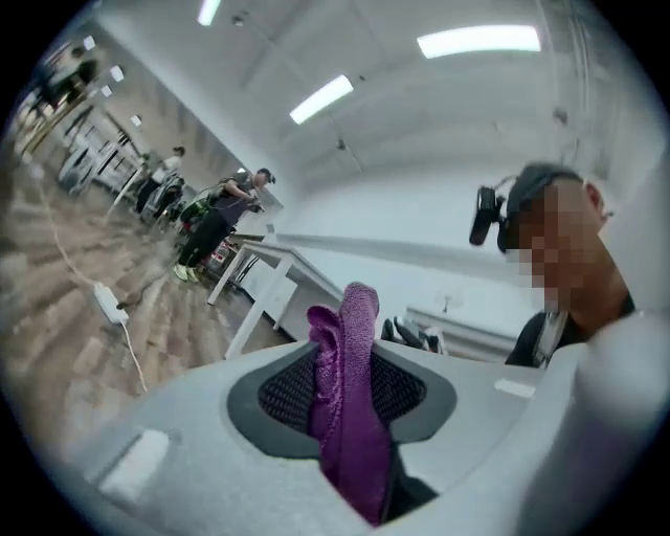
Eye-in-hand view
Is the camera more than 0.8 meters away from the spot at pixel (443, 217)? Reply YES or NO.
YES
